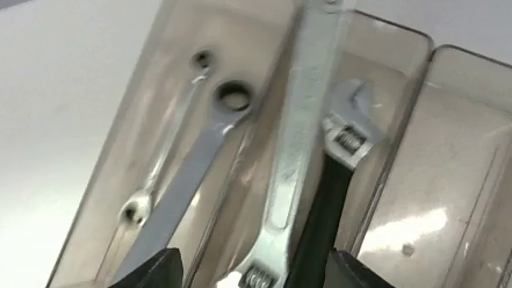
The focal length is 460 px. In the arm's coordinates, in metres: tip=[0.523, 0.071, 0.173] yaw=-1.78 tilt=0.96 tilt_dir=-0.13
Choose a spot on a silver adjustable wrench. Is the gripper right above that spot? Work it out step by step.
Silver adjustable wrench: pixel (296, 151)
Where the gripper would land: (280, 250)
Gap right in the picture ≈ 0.011 m
Gap up in the picture ≈ 0.060 m
Picture right, in the arm's axes = (cos(yaw), sin(yaw)) = (cos(-1.78), sin(-1.78)) = (-0.208, -0.978)
Picture up, in the arm's axes = (-sin(yaw), cos(yaw)) = (0.978, -0.208)
Move = gap right · picture right + gap up · picture up = 0.011 · (-0.208, -0.978) + 0.060 · (0.978, -0.208) = (0.056, -0.023) m
Target = tip + move = (0.523, 0.071) + (0.056, -0.023) = (0.579, 0.048) m
Length of the move = √(0.056² + (-0.023)²) = 0.061 m
Lined up (within 0.02 m)? 0.061 ≥ 0.02, so no
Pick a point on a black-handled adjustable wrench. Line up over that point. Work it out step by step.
Black-handled adjustable wrench: pixel (319, 234)
Where the gripper would land: (280, 250)
Gap right in the picture ≈ 0.024 m
Gap up in the picture ≈ 0.010 m
Picture right, in the arm's axes = (cos(yaw), sin(yaw)) = (cos(-1.78), sin(-1.78)) = (-0.208, -0.978)
Picture up, in the arm's axes = (-sin(yaw), cos(yaw)) = (0.978, -0.208)
Move = gap right · picture right + gap up · picture up = 0.024 · (-0.208, -0.978) + 0.010 · (0.978, -0.208) = (0.005, -0.026) m
Target = tip + move = (0.523, 0.071) + (0.005, -0.026) = (0.528, 0.045) m
Length of the move = √(0.005² + (-0.026)²) = 0.026 m
Lined up before the move (within 0.02 m)? 0.026 ≥ 0.02, so no
